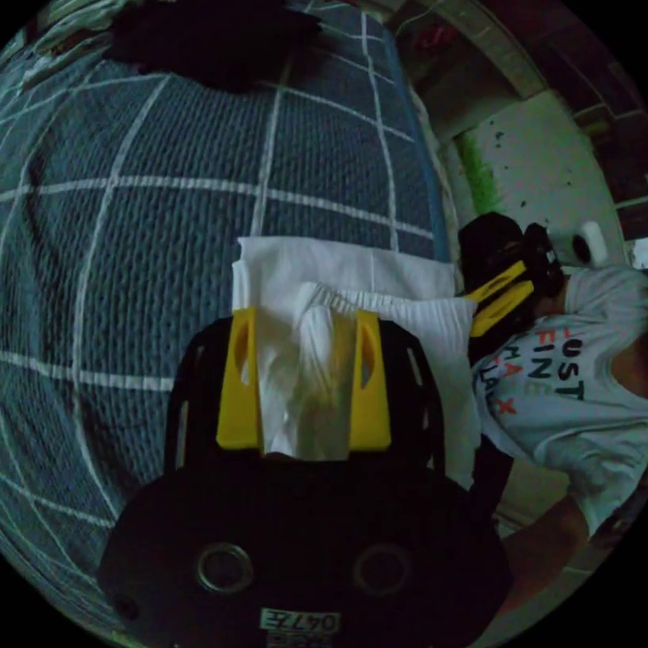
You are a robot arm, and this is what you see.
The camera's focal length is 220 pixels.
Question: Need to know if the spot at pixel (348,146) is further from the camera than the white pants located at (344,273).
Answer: Yes.

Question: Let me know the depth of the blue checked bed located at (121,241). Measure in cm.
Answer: 15.9 cm.

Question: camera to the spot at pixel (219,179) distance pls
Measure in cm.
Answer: 19.9 cm.

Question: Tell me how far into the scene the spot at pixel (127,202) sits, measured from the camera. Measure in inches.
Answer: 6.2 in.

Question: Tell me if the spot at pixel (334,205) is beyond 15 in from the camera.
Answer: No.

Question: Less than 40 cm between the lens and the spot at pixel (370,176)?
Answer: Yes.

